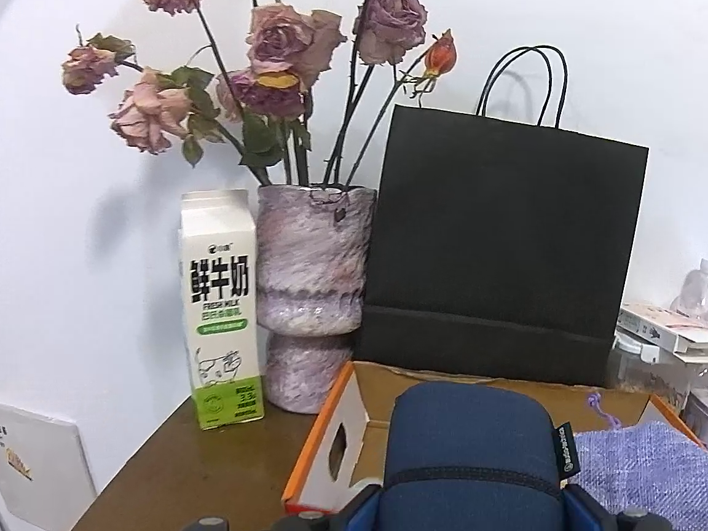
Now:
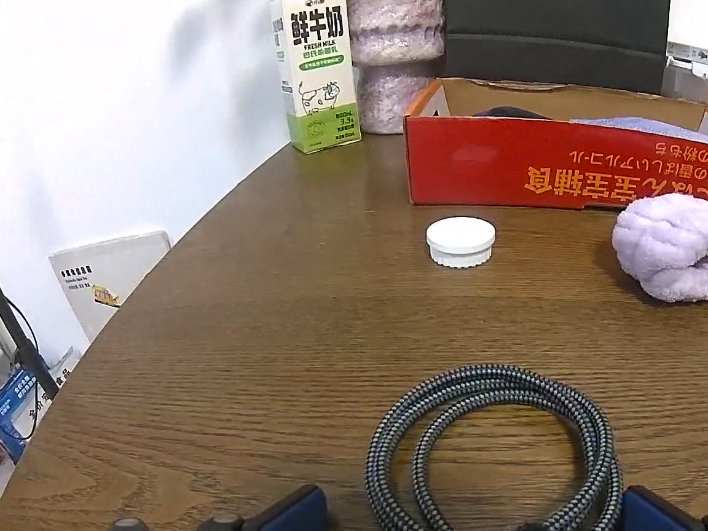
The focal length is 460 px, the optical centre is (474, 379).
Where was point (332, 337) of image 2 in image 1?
out of view
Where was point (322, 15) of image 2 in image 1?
[226, 267]
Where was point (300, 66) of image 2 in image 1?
[198, 329]
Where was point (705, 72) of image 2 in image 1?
[655, 357]
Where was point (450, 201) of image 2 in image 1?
out of view
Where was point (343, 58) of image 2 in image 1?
[247, 323]
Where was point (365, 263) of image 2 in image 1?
out of view
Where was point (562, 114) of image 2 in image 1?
hidden
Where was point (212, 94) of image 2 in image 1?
[127, 299]
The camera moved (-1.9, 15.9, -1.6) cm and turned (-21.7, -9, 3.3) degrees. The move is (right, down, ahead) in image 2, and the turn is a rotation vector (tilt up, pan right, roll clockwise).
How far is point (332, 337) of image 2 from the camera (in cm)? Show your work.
In image 1: out of view, so can't triangulate
Depth ≈ 22.0 cm
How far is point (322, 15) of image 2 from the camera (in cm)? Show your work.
In image 1: (226, 267)
Lens distortion: too large to triangulate
Depth ≈ 35.1 cm
